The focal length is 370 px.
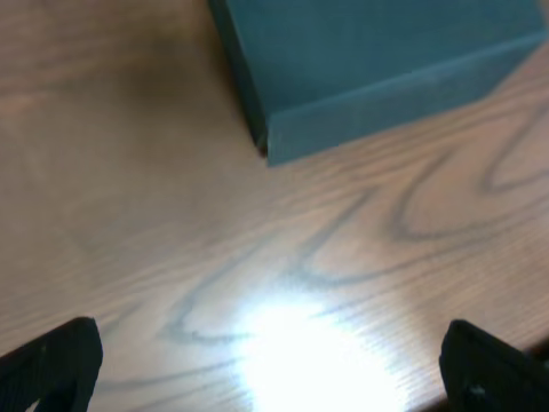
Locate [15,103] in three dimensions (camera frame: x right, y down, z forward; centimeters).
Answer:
(-20.6, -8.1, 28.8)

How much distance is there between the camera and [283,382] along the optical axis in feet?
1.034

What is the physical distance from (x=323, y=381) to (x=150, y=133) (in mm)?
256

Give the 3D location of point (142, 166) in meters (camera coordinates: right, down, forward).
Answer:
(-0.108, -0.032, 0.301)

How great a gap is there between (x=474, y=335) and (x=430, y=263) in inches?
10.73

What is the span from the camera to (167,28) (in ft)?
1.002

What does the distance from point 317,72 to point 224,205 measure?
13.1cm

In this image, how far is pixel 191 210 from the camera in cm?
30.6

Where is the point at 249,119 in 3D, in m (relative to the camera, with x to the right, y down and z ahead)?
(-0.020, -0.071, 0.304)

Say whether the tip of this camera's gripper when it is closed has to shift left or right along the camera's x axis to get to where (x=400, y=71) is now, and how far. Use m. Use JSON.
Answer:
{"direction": "right", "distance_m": 0.086}

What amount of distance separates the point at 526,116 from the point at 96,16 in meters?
0.392

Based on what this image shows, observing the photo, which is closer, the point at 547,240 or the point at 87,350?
the point at 87,350

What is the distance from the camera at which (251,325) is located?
31.2 cm

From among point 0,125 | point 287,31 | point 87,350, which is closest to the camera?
point 87,350

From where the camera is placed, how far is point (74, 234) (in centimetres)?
29.3

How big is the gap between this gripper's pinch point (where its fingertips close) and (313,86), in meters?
0.182

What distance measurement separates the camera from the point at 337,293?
12.71 inches

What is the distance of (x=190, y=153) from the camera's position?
0.307 m

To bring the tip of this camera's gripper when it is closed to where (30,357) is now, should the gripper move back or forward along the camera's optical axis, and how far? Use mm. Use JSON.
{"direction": "back", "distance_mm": 25}

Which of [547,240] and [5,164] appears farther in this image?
[547,240]

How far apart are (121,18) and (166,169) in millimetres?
129

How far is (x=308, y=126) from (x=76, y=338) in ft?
0.672

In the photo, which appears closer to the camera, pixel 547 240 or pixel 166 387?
pixel 166 387

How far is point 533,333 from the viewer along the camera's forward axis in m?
0.349

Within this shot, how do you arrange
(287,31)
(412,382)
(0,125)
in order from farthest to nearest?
(412,382) > (0,125) > (287,31)

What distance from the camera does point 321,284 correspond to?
0.321 meters

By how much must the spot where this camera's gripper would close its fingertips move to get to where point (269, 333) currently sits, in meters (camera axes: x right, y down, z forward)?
(-0.002, 0.074, 0.219)
